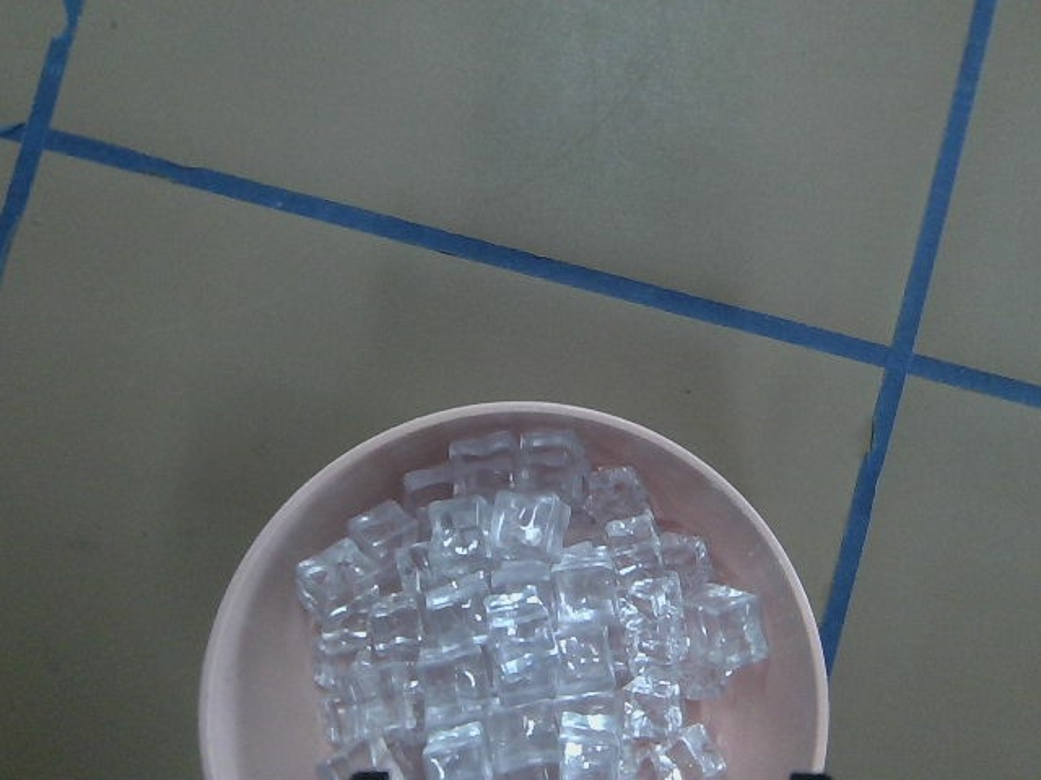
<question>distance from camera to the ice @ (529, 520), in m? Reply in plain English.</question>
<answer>The range from the camera to the ice @ (529, 520) is 0.278 meters.</answer>
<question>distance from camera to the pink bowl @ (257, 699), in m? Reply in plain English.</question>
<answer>The range from the camera to the pink bowl @ (257, 699) is 0.266 meters.</answer>
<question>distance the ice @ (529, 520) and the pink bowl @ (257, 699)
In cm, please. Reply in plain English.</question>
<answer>Going straight from the ice @ (529, 520) to the pink bowl @ (257, 699) covers 11.5 centimeters.</answer>
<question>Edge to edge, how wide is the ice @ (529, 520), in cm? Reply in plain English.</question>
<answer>In reality, the ice @ (529, 520) is 2.7 centimeters wide.</answer>
